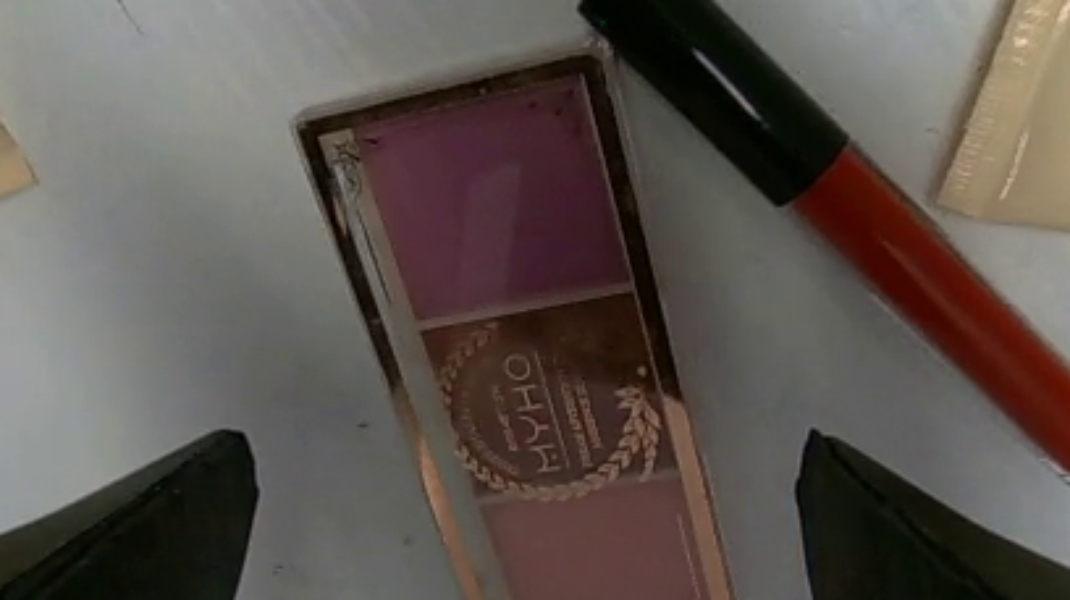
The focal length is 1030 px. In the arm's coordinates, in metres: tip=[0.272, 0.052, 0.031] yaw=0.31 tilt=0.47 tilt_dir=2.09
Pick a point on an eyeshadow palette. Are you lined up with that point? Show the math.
Eyeshadow palette: at (475, 195)
Where the gripper would land: (541, 394)
Error right in the picture ≈ -0.010 m
Error up in the picture ≈ 0.032 m
Picture right, in the arm's axes = (cos(yaw), sin(yaw)) = (cos(0.31), sin(0.31)) = (0.952, 0.305)
Picture up, in the arm's axes = (-sin(yaw), cos(yaw)) = (-0.305, 0.952)
Move = error right × picture right + error up × picture up = -0.010 × (0.952, 0.305) + 0.032 × (-0.305, 0.952) = (-0.019, 0.027) m
New position = tip + move = (0.272, 0.052) + (-0.019, 0.027) = (0.253, 0.079) m
Distance to move = √((-0.019)² + 0.027²) = 0.033 m
Lined up (within 0.02 m)? 0.033 ≥ 0.02, so no
